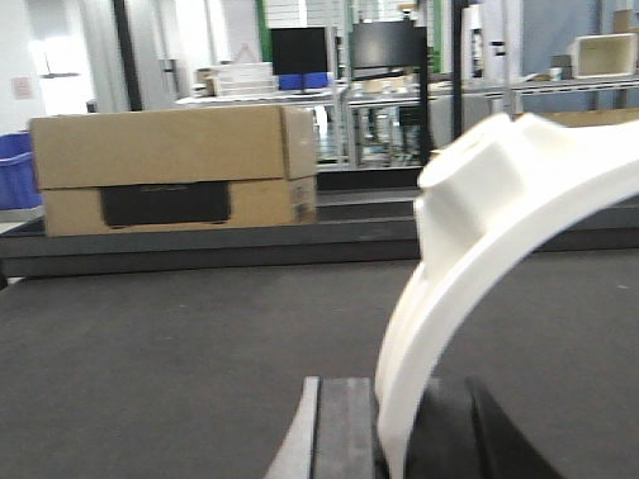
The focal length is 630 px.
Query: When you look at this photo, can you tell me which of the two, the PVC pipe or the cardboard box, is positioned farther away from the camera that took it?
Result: The cardboard box
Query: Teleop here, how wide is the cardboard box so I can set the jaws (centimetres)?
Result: 22.1 cm
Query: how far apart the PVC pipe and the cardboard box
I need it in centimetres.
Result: 115.0 cm
